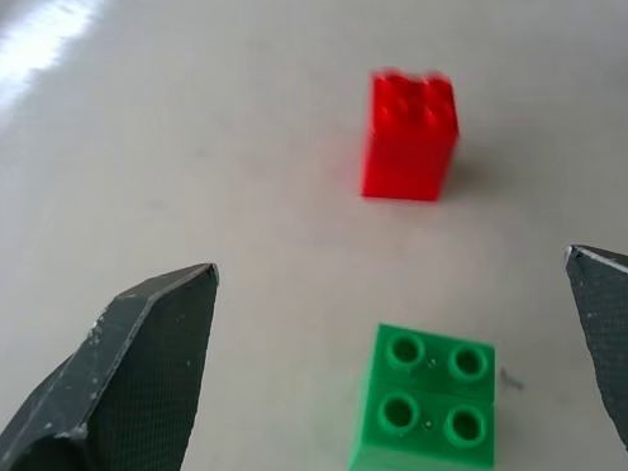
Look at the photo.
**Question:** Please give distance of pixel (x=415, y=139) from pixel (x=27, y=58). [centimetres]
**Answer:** It's about 18.3 centimetres.

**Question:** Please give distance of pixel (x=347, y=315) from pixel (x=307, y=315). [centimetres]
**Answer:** It's about 1.3 centimetres.

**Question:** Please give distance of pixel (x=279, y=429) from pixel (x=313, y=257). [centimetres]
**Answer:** It's about 5.9 centimetres.

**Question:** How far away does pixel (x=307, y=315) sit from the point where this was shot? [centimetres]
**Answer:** It's about 16.1 centimetres away.

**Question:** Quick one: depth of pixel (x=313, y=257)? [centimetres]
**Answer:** It's about 17.4 centimetres away.

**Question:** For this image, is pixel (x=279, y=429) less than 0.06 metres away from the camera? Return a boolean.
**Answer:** False

